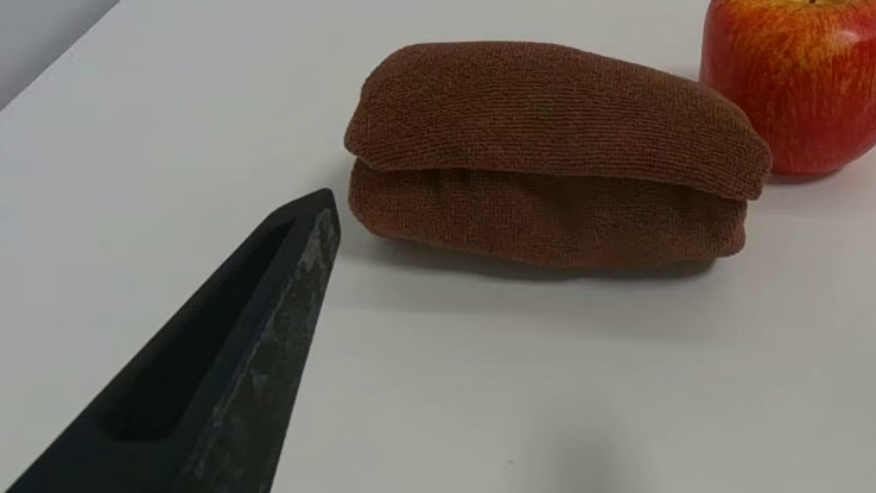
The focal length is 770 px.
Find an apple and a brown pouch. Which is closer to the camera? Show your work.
Apple: at (810, 30), depth ≈ 25.6 cm
Brown pouch: at (551, 157), depth ≈ 21.7 cm
Compare the depths: 21.7 < 25.6
Closer to the camera: brown pouch
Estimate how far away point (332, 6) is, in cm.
40.7
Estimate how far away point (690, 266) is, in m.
0.262
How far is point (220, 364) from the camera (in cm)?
8.4
